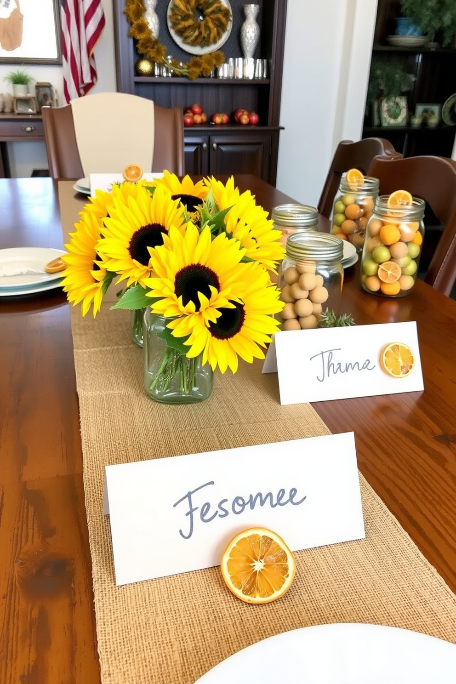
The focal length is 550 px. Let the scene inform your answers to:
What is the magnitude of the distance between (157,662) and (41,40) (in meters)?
3.44

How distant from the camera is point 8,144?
3.27m

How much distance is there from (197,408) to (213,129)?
9.16 ft

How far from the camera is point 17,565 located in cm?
44

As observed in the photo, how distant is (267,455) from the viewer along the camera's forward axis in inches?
18.1

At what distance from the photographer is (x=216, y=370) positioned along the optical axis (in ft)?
2.34

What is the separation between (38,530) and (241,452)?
187mm

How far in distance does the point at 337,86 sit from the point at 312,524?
11.6 feet

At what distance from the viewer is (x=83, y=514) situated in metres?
0.49

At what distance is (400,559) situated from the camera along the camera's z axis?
0.45 metres

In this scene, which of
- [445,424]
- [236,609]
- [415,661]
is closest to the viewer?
[415,661]

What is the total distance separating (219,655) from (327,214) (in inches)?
61.7

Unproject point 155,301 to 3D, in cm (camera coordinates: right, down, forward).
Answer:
(-7, -4, 54)

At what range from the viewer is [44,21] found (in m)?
3.03

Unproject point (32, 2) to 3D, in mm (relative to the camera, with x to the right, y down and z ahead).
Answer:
(-1055, -1835, 2984)

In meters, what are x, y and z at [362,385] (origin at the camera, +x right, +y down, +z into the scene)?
(0.16, 0.05, 0.67)

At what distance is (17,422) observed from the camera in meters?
0.61

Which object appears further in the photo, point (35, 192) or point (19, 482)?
point (35, 192)

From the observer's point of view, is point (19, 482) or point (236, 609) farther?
point (19, 482)

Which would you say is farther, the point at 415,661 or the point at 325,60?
the point at 325,60

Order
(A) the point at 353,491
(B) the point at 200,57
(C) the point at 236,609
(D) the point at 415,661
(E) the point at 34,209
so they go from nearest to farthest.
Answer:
(D) the point at 415,661, (C) the point at 236,609, (A) the point at 353,491, (E) the point at 34,209, (B) the point at 200,57

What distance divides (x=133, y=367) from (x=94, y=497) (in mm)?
240

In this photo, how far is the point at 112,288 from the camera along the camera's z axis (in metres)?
0.97
